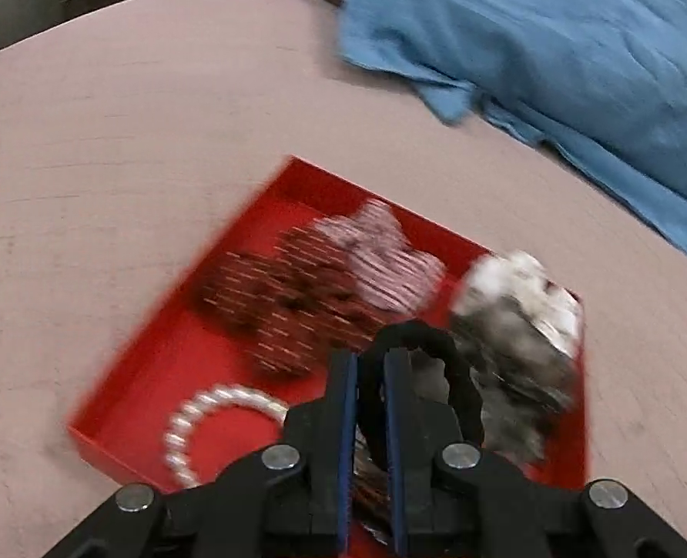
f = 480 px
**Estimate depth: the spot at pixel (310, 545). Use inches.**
It's about 2.8 inches away.

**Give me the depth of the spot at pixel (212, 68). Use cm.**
That's 45.1 centimeters.

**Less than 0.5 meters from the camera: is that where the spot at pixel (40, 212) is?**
yes

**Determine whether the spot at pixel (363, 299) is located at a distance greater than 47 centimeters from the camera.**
no

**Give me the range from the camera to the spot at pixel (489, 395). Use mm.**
Looks like 220 millimeters.

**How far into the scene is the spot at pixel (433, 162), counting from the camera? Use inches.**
The camera is 17.6 inches from the spot at pixel (433, 162).

